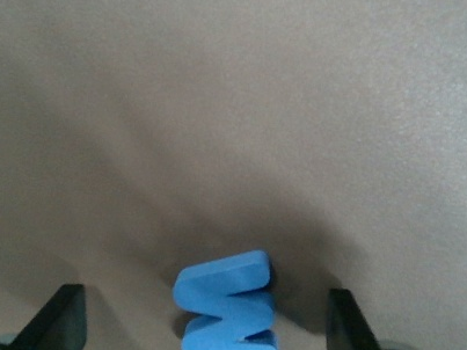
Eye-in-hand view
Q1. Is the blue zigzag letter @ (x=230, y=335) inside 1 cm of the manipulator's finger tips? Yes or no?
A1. no

